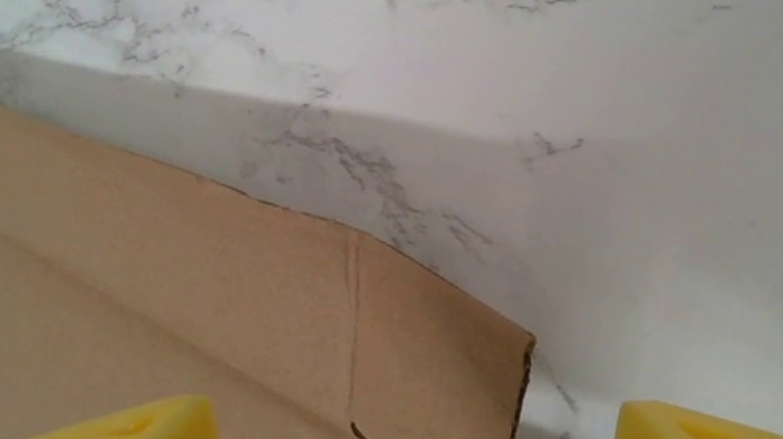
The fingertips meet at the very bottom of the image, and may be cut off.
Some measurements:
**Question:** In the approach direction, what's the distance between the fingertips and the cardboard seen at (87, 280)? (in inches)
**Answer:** 4.7 in

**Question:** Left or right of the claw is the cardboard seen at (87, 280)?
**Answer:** left

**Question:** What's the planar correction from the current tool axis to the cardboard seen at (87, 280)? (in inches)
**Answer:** left by 4.7 in, down by 2.1 in

